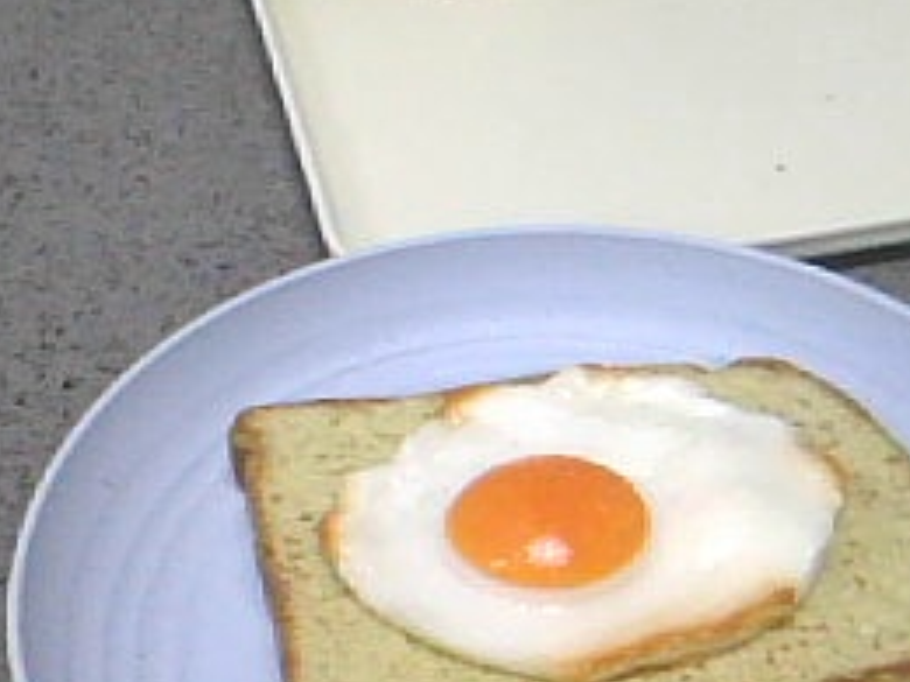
Edge to edge, how wide is the egg?
[1] 4.8 centimeters [2] 10.4 centimeters [3] 22.6 centimeters [4] 49.2 centimeters
2
Depth to the egg, please.
[1] 15.7 centimeters [2] 34.2 centimeters [3] 74.5 centimeters [4] 162.3 centimeters
2
